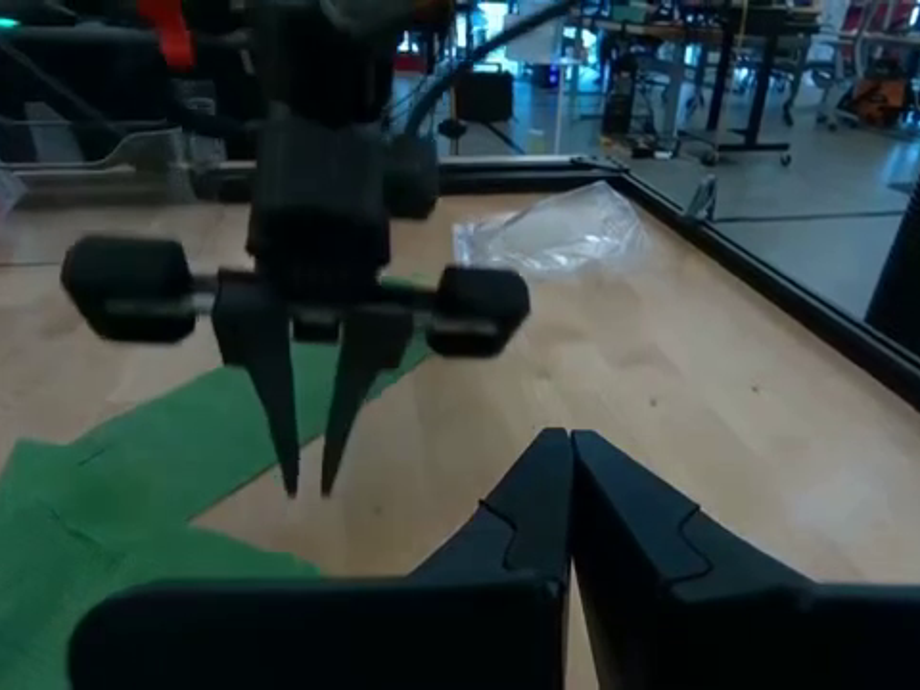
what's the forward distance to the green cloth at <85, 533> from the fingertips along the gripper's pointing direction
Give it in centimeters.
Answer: 12.2 cm
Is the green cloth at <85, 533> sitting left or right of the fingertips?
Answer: left
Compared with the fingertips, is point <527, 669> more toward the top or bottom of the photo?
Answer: bottom
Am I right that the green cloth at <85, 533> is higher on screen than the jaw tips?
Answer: no
